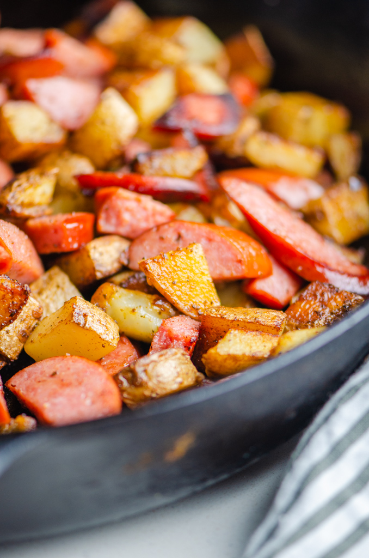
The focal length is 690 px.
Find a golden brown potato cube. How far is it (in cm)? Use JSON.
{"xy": [235, 321], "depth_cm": 18.2}
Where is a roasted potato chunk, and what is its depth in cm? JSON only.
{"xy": [73, 333], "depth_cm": 17.9}
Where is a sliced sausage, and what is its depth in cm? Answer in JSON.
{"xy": [215, 247], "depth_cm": 19.9}
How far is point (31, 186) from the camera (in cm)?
20.3
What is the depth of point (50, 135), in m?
0.23
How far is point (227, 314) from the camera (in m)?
0.18
